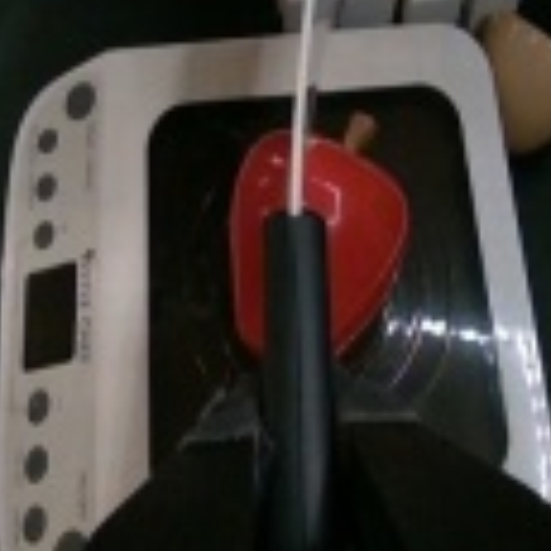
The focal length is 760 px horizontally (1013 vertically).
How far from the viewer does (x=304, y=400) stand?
4.63 inches

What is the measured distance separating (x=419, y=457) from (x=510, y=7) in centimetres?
25.3

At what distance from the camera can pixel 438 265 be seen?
270 mm

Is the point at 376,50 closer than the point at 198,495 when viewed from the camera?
No

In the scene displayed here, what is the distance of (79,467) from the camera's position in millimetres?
248

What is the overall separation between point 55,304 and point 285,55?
0.371ft

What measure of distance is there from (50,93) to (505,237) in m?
0.181

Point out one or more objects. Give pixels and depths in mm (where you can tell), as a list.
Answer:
- apple [366,232]
- thin black rod [285,337]: 122 mm

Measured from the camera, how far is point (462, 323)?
0.262 metres

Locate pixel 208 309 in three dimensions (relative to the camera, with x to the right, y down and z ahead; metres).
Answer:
(-0.024, 0.009, 0.265)

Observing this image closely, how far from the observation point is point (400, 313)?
26.3 centimetres

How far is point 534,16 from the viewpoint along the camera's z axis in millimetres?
349

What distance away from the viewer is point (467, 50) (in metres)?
0.300

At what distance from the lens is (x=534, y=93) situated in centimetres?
29.6

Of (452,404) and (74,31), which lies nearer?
(452,404)

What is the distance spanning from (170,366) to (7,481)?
0.207 ft

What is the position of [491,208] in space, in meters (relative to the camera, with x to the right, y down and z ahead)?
(0.079, -0.018, 0.276)

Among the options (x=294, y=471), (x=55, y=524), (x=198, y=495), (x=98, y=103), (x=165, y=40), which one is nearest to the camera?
(x=198, y=495)
